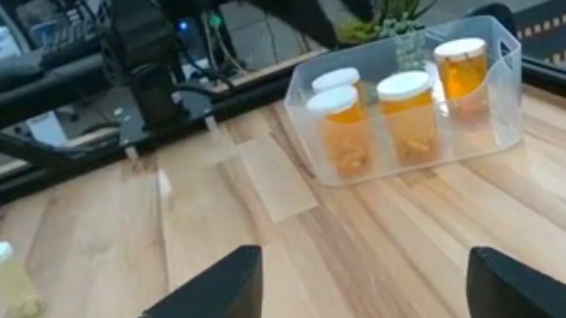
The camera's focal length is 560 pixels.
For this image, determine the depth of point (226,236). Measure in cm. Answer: It's 48 cm away.
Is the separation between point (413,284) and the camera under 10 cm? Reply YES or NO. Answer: NO.
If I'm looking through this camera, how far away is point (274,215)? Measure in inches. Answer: 19 in or so.
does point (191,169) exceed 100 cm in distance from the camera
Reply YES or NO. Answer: NO.
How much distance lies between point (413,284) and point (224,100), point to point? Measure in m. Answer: It comes to 0.48 m.
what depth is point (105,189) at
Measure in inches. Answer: Its depth is about 26 in.
